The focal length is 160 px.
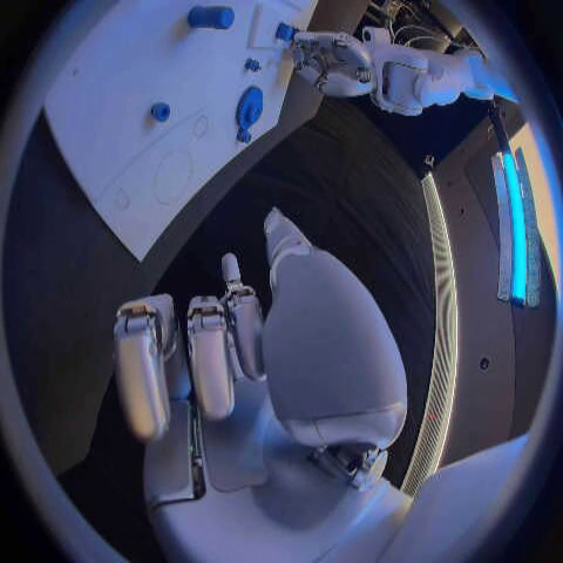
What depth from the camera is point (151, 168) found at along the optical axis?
0.119m

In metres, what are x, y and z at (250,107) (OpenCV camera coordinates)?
(-0.043, -0.217, 0.187)

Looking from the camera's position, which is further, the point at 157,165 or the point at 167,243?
the point at 167,243

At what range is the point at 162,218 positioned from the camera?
0.583 feet

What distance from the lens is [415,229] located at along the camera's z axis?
1278mm

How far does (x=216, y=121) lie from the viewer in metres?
0.164

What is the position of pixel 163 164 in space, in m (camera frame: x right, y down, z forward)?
(-0.129, -0.105, 0.132)

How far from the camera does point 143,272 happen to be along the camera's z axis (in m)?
0.190

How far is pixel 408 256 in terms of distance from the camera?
1138mm

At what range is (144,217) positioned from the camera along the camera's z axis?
0.476 feet

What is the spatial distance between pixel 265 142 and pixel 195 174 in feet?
0.772

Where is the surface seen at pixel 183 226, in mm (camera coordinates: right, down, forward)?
(-165, -75, 240)

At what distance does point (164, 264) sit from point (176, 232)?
2.06 inches

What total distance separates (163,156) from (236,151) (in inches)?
6.43

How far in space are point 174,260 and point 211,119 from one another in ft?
0.679

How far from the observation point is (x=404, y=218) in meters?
1.212

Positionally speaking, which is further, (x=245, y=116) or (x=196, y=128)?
(x=245, y=116)

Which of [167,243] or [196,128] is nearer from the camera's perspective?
[196,128]

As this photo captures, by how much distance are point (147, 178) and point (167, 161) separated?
0.094 feet

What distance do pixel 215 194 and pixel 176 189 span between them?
115 millimetres

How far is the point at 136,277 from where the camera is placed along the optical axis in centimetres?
17.8
